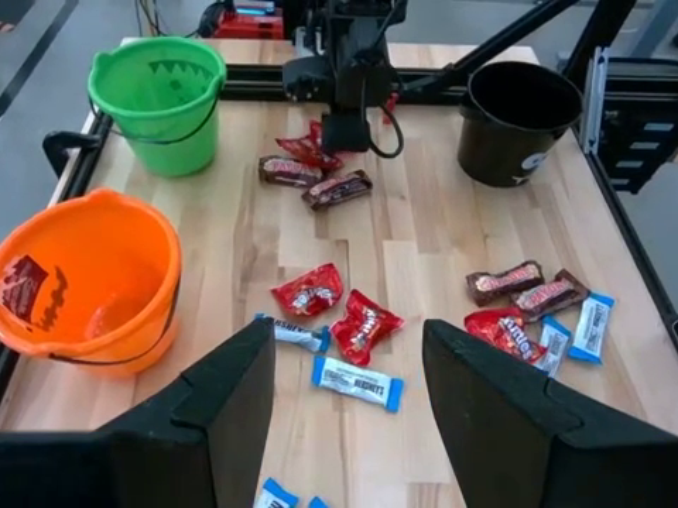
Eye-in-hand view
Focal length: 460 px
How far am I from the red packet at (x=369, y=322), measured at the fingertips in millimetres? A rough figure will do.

The gap between the jaw tips and the red packet at (x=369, y=322) is about 395 mm.

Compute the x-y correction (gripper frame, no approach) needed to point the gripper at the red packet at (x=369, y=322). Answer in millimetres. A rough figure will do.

To center the red packet at (x=369, y=322) on the tool axis, the gripper moves 54 mm to the right and 179 mm down.

